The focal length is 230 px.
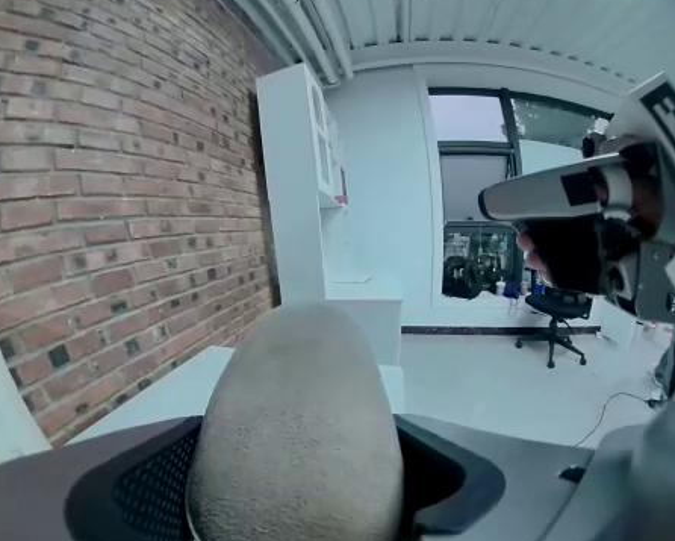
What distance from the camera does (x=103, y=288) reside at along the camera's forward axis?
1.171ft

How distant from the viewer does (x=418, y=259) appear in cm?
221.5

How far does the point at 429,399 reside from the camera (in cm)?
133.6

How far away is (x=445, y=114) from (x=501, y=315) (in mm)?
2176

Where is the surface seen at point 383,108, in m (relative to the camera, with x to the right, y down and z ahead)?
(0.480, -1.574, 2.050)

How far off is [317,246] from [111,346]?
86.5 cm

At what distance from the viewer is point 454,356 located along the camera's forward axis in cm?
183.7

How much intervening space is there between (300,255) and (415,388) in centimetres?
121.1

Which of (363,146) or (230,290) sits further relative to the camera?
(363,146)

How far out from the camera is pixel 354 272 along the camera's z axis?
175.3cm

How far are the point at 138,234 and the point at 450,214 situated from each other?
2630mm

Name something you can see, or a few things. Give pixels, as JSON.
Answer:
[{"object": "case", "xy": [297, 447]}]

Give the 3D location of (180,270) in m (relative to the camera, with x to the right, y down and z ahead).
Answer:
(-0.472, -0.012, 0.597)

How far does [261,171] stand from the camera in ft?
3.67

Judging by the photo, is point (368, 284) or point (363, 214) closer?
point (368, 284)

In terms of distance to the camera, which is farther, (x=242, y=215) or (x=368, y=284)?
(x=368, y=284)

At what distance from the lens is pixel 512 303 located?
6.987ft

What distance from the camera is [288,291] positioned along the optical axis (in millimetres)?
1125
